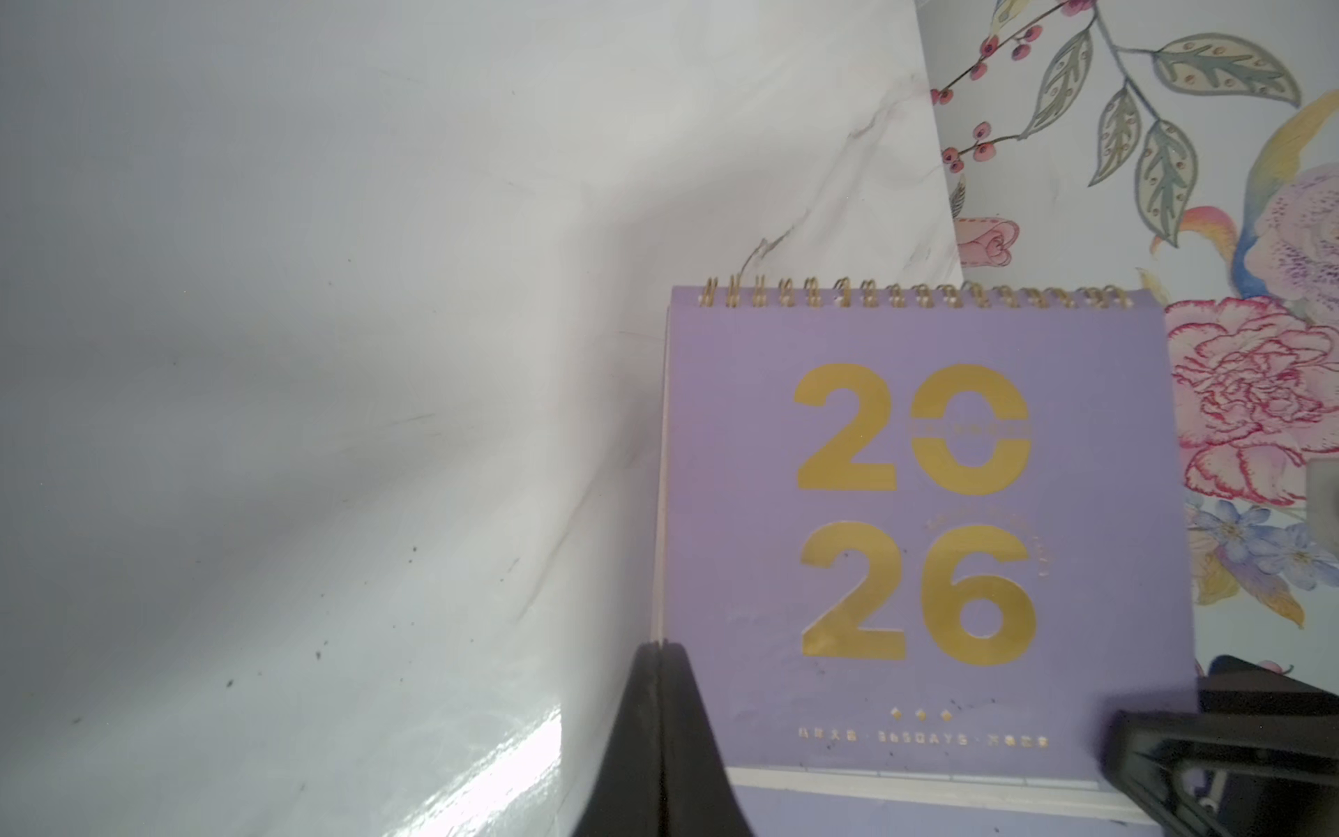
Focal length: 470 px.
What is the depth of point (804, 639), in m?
0.123
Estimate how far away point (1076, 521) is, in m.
0.130
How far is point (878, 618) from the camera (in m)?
0.125
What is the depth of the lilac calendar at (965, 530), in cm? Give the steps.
True size ≈ 14.6 cm
Edges: (665, 524), (1184, 536)
Size in the image = √((1184 - 665)² + (536 - 524)²) = 519 px
Depth = focal length · true size / size in the image = 470 · 14.6 / 519 = 13.2 cm
